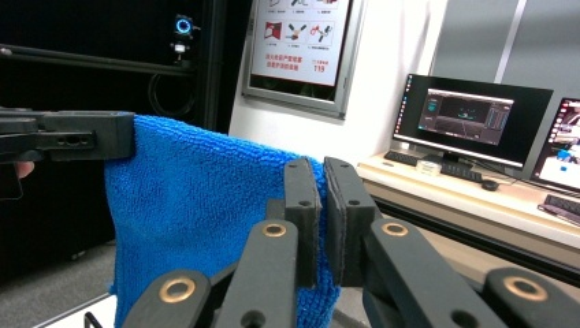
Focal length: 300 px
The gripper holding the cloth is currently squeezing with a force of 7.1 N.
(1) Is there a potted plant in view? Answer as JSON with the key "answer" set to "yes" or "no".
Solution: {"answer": "no"}
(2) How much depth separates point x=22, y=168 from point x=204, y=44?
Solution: 117 cm
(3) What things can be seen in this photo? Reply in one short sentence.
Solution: A blue cloth, dark gripper fingers, a framed poster on a wall, and a desk with monitors, keyboards and a mouse are in view.
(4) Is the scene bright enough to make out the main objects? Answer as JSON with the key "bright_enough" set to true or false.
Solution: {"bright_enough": true}
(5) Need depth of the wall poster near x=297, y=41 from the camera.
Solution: 140 cm
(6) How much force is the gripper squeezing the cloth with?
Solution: 7.1 N
